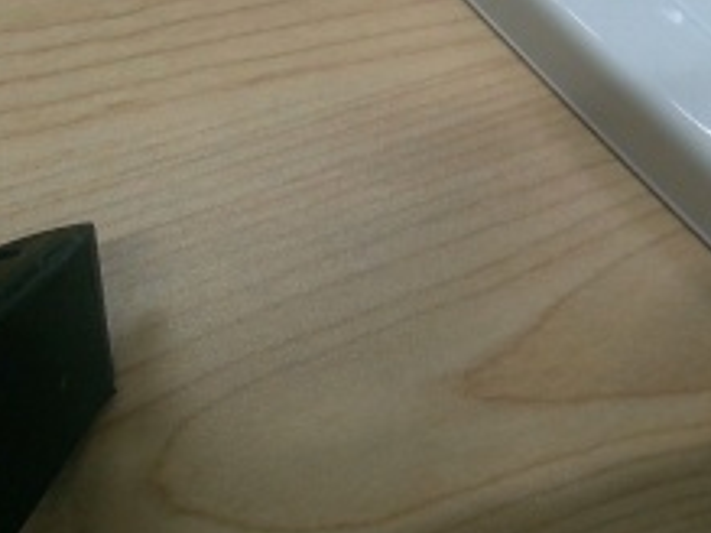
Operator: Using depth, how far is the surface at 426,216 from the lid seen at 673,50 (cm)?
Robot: 4.2 centimetres
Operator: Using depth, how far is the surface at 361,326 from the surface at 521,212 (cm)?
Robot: 3.0 centimetres
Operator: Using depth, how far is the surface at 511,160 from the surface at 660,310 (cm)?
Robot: 3.1 centimetres
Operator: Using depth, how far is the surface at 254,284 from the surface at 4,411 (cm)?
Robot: 4.2 centimetres
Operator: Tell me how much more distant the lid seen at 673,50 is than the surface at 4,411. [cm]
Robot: 3.0 centimetres
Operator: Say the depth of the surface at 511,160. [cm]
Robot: 10.9 centimetres
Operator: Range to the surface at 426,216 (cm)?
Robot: 10.6 centimetres
